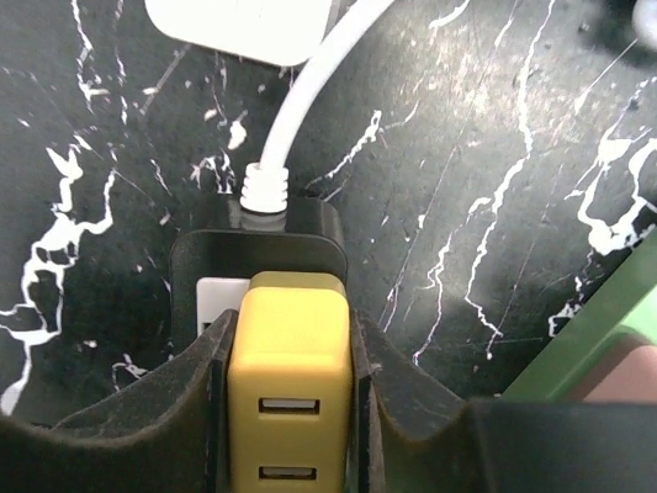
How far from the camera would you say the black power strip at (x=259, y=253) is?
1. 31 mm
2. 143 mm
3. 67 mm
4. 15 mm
2
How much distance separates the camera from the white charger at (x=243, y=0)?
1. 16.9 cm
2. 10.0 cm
1
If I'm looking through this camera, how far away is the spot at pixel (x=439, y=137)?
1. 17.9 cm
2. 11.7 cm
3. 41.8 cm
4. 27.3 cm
1
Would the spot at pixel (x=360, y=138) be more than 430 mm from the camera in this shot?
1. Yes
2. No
2
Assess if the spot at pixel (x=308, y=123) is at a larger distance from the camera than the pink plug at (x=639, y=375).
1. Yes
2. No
1
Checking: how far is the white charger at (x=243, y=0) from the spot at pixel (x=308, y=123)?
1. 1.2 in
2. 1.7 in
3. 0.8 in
2
